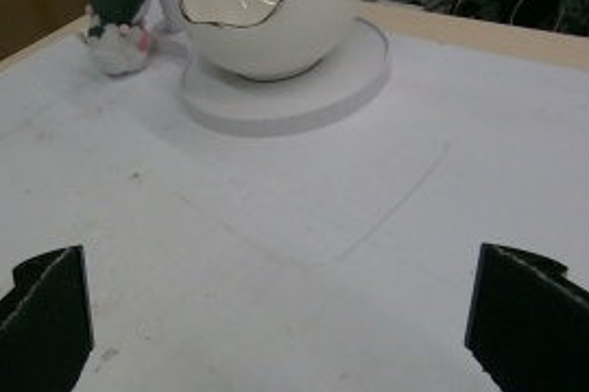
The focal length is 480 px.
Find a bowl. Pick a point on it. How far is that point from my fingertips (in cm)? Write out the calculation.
Where the fingertips would meet: pixel (266, 279), depth ≈ 11.2 cm
Bowl: pixel (265, 33), depth ≈ 30.7 cm
Forward = object depth - fingertip depth = 30.7 - 11.2 = 19.5 cm
Right of the fingertips ≈ 1.5 cm
Down from the fingertips ≈ -14.9 cm
Distance = √(forward² + right² + down²) = √(19.5² + 1.5² + (-14.9)²) = 24.6 cm
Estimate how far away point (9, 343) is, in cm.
7.1
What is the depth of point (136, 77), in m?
0.446
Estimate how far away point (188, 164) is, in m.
0.336
